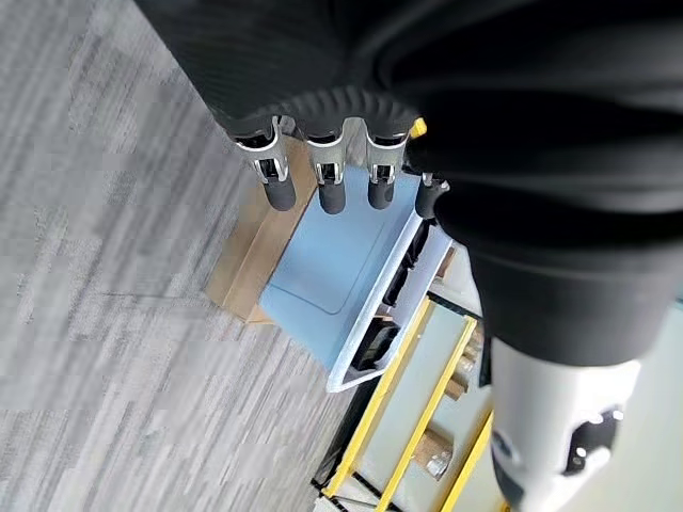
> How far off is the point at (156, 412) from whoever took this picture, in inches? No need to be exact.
33 inches
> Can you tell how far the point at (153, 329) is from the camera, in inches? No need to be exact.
28 inches
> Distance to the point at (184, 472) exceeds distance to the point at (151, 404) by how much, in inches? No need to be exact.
11 inches
